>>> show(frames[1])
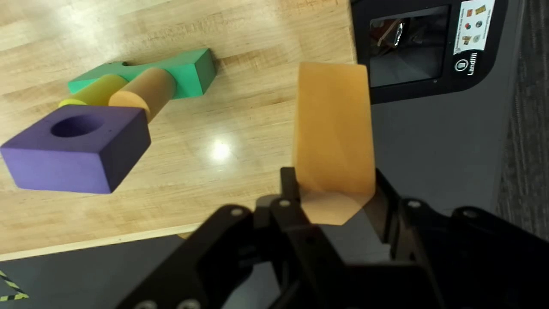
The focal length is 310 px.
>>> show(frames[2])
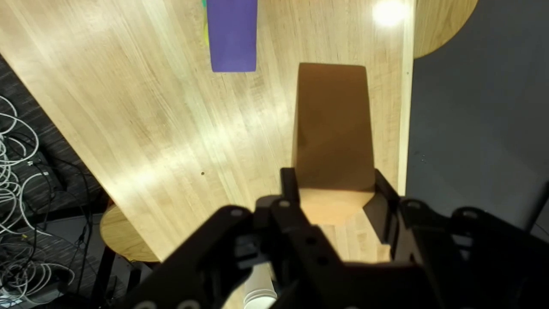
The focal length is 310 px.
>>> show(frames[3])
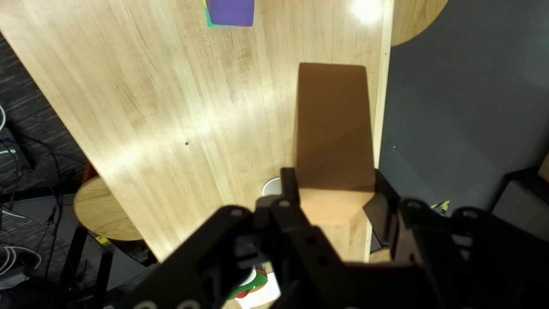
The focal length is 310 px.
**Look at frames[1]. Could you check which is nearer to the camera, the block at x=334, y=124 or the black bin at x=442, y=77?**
the block

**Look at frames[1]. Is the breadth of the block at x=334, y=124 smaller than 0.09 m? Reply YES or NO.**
YES

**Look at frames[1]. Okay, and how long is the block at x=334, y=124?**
0.093 m

